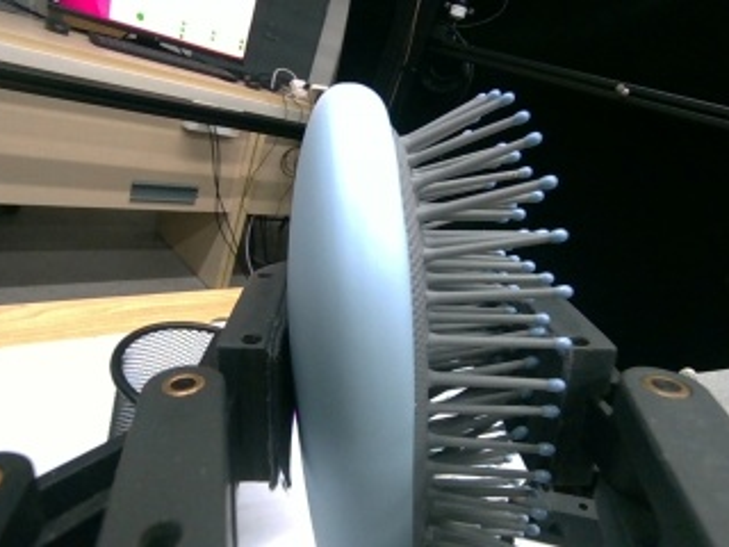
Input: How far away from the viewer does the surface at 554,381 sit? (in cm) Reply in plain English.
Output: The camera is separated from the surface at 554,381 by 7.7 centimetres.
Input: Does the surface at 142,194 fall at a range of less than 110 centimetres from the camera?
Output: No.
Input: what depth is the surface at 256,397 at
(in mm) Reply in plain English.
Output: Along the camera's viewing axis, the surface at 256,397 is 77 millimetres out.
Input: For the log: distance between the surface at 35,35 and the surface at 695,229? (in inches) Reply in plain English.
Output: The 3D distance between the surface at 35,35 and the surface at 695,229 comes to 63.1 inches.
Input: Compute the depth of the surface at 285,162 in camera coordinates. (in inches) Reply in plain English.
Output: Along the camera's viewing axis, the surface at 285,162 is 67.4 inches out.
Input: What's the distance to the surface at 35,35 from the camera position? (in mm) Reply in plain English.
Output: The range from the camera to the surface at 35,35 is 1192 millimetres.
